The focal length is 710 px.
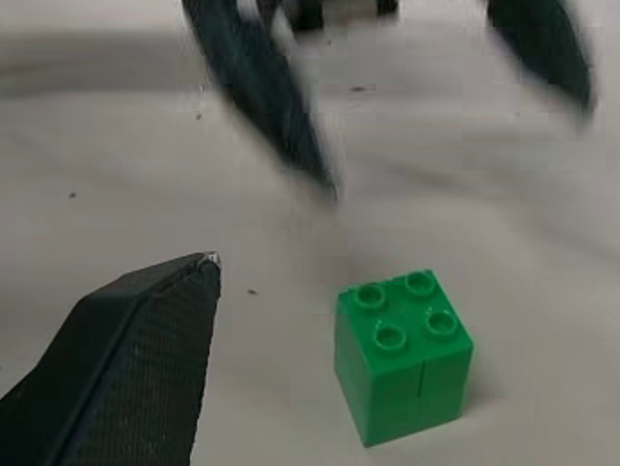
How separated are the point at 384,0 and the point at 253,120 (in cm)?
7.5

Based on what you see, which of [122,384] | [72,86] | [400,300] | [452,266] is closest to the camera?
[122,384]

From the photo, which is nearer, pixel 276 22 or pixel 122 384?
pixel 122 384

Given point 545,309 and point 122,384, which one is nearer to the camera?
point 122,384

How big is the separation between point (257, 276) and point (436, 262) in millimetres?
63

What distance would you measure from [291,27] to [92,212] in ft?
0.359

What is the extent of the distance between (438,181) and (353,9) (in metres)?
0.093

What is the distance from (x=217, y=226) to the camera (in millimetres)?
267

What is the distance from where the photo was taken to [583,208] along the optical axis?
277mm

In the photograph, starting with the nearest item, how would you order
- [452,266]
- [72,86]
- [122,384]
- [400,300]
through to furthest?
[122,384], [400,300], [452,266], [72,86]

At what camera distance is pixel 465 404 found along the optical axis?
0.214 metres

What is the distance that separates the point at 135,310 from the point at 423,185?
217 mm

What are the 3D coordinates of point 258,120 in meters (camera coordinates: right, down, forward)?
(-0.012, -0.026, 0.170)

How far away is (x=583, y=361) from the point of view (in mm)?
222

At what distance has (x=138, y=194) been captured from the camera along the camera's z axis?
281 millimetres

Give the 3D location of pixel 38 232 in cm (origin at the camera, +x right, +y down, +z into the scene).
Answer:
(-9.6, -0.1, 26.7)

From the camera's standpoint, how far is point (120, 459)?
71 millimetres

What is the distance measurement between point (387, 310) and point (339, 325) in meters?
0.016

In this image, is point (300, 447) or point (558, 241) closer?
point (300, 447)

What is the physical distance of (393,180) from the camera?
28.6cm

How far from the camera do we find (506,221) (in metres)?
0.270

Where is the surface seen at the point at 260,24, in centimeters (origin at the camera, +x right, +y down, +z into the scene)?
(-1.2, -5.1, 17.5)

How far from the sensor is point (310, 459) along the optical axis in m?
0.202
